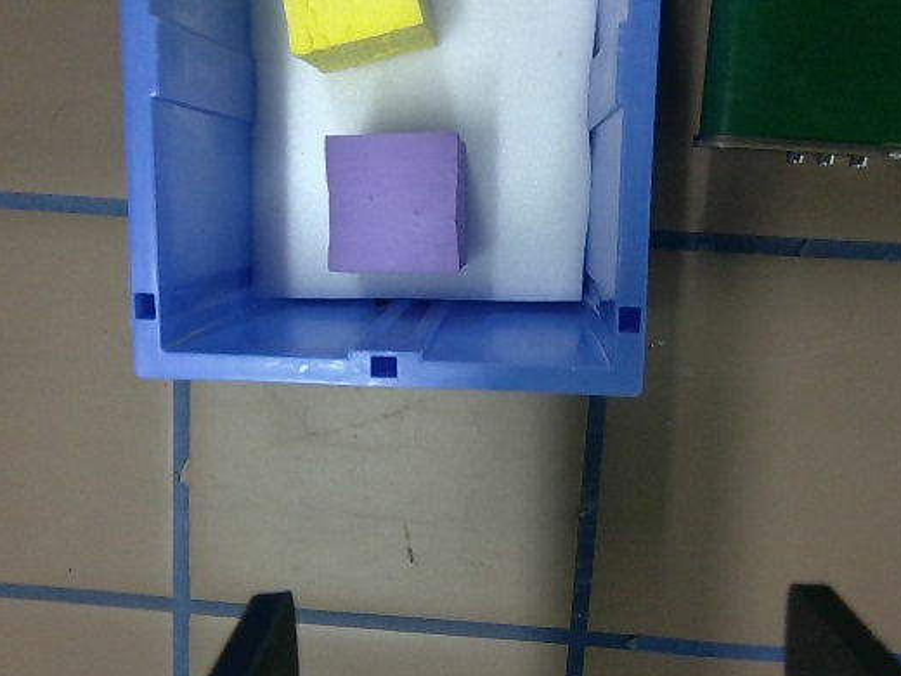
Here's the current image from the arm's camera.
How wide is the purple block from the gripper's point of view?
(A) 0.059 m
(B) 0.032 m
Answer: A
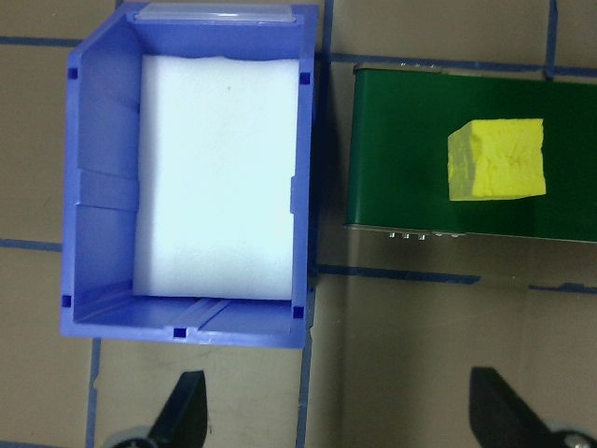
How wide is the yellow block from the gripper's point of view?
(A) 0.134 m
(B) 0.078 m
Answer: B
